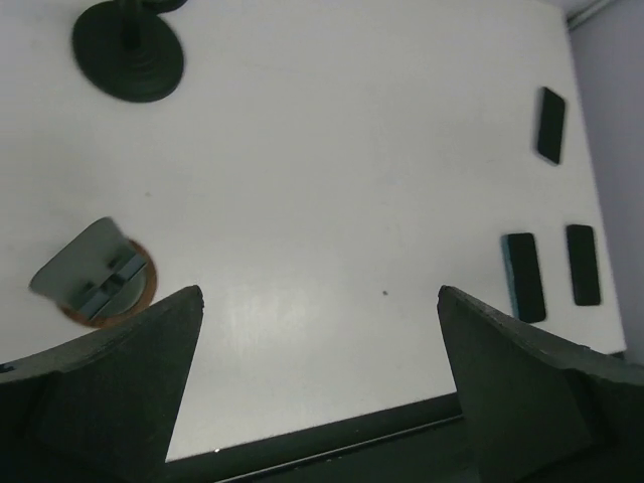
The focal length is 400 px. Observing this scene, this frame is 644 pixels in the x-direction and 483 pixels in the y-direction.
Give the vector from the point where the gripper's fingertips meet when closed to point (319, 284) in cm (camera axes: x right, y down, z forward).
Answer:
(-0.4, 2.7, 33.7)

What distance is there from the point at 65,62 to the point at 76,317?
26.1 centimetres

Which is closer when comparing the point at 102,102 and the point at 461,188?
the point at 102,102

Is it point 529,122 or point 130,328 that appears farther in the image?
point 529,122

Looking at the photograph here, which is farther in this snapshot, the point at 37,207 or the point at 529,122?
the point at 529,122

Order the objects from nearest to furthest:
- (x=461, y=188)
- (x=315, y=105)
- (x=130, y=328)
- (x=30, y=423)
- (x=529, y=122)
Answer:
1. (x=30, y=423)
2. (x=130, y=328)
3. (x=315, y=105)
4. (x=461, y=188)
5. (x=529, y=122)

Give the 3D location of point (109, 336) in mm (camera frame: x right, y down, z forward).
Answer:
(-52, 21, 94)

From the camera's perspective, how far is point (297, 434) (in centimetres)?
44.8

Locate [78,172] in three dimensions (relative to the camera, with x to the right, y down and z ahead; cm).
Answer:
(-24.7, -7.6, 39.4)

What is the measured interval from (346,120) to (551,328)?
18.75 inches

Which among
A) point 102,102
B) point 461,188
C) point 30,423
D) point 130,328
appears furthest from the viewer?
point 461,188

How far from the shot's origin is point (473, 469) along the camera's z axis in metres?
0.534

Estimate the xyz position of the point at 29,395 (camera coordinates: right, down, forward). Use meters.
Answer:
(-0.047, 0.024, 0.062)

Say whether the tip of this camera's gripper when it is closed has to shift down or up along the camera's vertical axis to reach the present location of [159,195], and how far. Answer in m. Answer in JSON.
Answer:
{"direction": "up", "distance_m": 0.073}

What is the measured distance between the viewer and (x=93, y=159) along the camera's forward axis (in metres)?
0.402

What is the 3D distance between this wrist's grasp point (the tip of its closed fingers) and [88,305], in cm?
27.2

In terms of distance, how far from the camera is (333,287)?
49.4 cm

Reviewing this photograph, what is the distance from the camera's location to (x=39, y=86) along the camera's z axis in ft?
1.283

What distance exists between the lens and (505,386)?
0.094 meters

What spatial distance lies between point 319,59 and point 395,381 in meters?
0.442

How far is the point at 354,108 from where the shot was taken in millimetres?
547

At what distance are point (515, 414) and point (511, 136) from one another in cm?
69.0

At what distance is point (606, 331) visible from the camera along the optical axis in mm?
706

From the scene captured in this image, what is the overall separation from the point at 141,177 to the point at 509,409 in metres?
0.420

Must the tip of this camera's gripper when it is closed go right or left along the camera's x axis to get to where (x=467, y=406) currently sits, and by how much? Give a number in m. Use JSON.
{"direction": "right", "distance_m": 0.045}

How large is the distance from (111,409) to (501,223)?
646 mm

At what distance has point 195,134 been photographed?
1.476 ft
